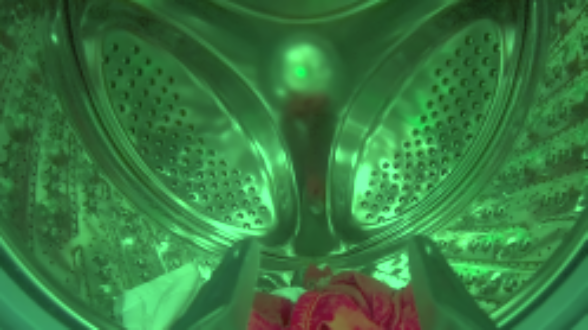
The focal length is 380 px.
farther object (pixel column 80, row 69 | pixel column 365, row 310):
Pixel column 80, row 69.
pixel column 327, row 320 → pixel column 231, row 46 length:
31.5cm.
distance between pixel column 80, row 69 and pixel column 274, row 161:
21.4cm.
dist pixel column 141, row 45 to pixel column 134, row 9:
3.4cm.
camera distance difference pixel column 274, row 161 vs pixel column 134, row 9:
6.0cm.
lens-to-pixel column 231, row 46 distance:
41.3cm.
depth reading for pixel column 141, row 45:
40.7cm.
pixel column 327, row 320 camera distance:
19.1cm.
